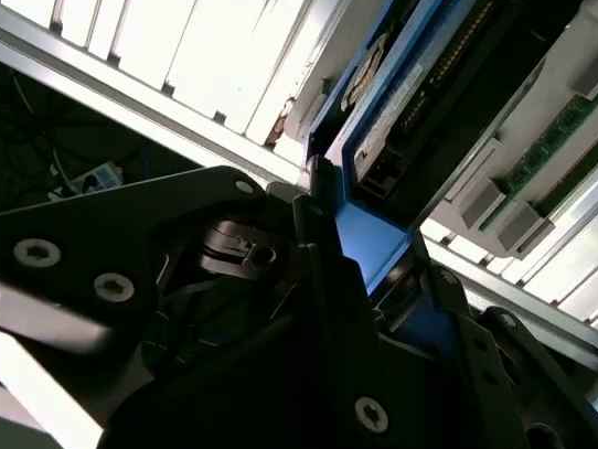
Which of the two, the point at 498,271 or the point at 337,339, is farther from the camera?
the point at 498,271

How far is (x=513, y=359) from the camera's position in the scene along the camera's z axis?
10.9 centimetres

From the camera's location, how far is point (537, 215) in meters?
0.303

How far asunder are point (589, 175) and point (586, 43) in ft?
0.281

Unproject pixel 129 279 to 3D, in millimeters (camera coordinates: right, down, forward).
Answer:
(-28, 9, 72)

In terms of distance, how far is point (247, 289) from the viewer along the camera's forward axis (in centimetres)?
10.8

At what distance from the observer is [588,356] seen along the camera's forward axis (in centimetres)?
39.4

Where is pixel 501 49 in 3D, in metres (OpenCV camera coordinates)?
(0.054, -0.047, 0.115)

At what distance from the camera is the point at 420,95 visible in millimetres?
128

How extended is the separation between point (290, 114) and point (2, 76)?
1194 millimetres

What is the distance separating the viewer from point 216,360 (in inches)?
2.80

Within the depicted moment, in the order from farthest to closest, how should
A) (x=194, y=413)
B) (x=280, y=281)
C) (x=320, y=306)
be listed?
(x=280, y=281) → (x=320, y=306) → (x=194, y=413)

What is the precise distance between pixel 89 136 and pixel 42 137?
0.446ft

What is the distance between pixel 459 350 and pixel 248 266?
5.2 cm

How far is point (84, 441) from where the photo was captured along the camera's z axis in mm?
62

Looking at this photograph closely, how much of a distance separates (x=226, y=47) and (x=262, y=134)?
0.062 metres

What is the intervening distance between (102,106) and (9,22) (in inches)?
2.90

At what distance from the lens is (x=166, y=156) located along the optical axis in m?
1.235

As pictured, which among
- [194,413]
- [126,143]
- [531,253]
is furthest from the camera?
[126,143]

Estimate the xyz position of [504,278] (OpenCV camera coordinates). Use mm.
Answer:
(176, 46, 364)

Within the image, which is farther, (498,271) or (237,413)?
(498,271)

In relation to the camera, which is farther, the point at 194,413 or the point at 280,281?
the point at 280,281

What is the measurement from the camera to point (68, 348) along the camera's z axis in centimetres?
6.6
